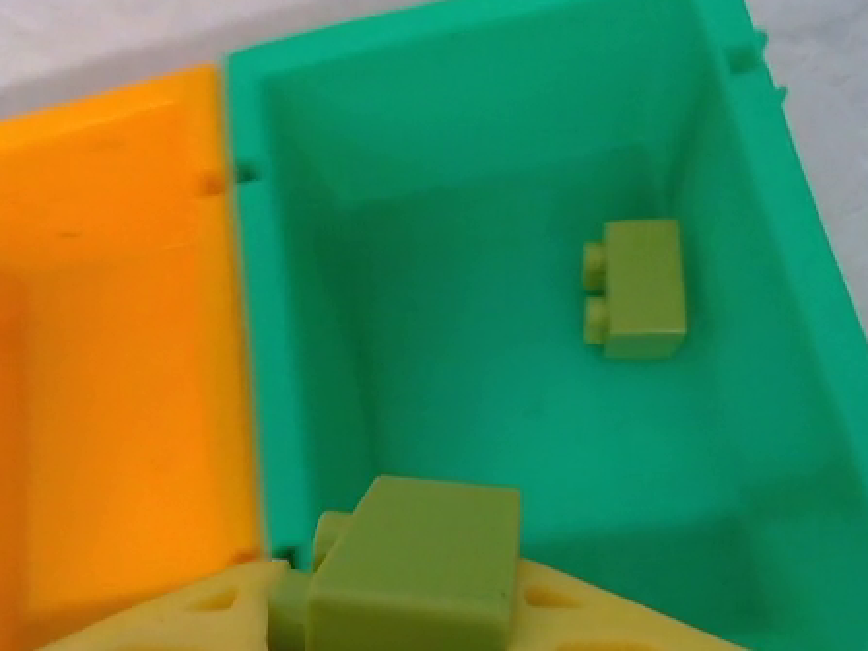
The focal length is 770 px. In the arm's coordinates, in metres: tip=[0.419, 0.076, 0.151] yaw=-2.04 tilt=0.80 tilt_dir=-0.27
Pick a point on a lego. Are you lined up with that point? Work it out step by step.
Lego: pixel (637, 321)
Where the gripper would land if lowered straight down: (477, 583)
Gap right in the picture ≈ 0.047 m
Gap up in the picture ≈ 0.064 m
Picture right, in the arm's axes = (cos(yaw), sin(yaw)) = (cos(-2.04), sin(-2.04)) = (-0.452, -0.892)
Picture up, in the arm's axes = (-sin(yaw), cos(yaw)) = (0.892, -0.452)
Move = gap right × picture right + gap up × picture up = 0.047 × (-0.452, -0.892) + 0.064 × (0.892, -0.452) = (0.036, -0.071) m
Target = tip + move = (0.419, 0.076) + (0.036, -0.071) = (0.455, 0.005) m
Distance to move = √(0.036² + (-0.071)²) = 0.080 m
Lined up (within 0.02 m)? 0.080 ≥ 0.02, so no
